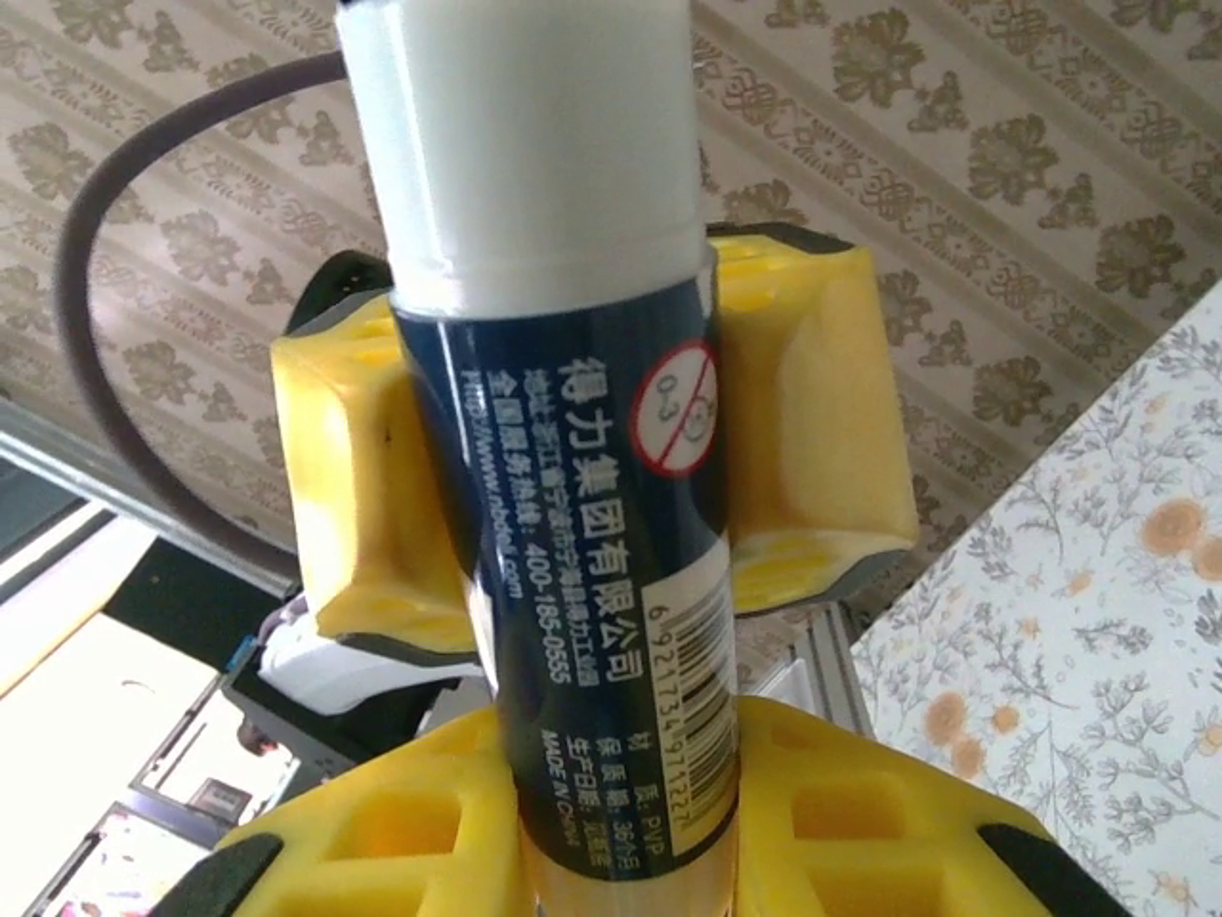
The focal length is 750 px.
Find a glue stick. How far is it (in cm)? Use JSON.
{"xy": [527, 125], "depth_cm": 4.8}
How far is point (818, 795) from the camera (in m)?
0.071
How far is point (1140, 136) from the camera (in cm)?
56.4
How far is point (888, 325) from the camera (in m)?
0.645
